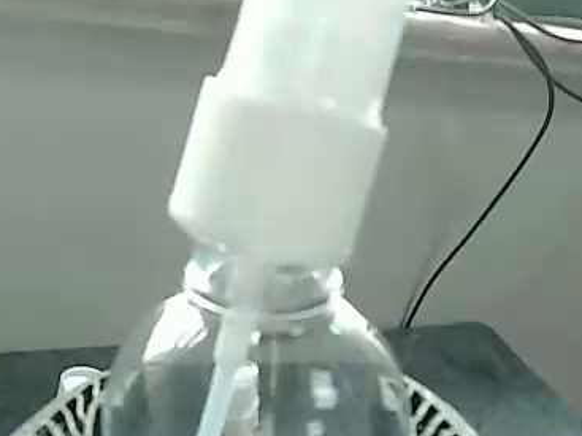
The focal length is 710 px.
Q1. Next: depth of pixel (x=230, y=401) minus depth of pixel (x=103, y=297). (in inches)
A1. -16.1 in

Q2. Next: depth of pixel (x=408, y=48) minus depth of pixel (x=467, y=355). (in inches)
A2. -4.5 in

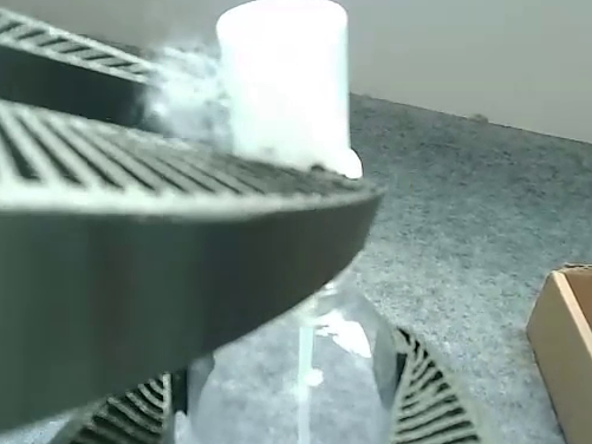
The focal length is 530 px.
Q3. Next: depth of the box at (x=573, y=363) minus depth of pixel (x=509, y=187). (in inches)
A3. -5.7 in

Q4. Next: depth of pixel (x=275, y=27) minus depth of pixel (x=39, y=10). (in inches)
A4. -18.2 in

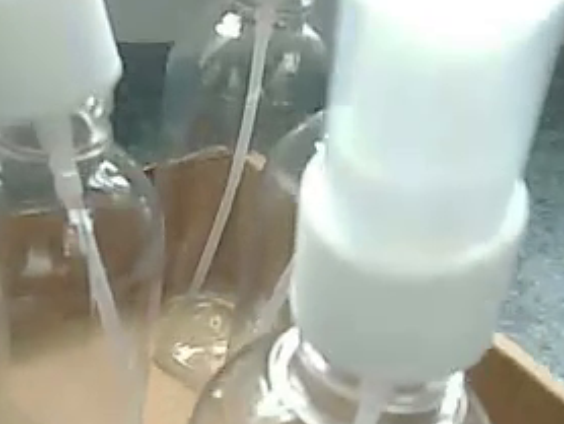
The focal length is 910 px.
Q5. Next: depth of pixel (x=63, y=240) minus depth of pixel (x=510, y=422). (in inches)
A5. -3.1 in

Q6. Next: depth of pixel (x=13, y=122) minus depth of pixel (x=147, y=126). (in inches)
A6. -9.2 in

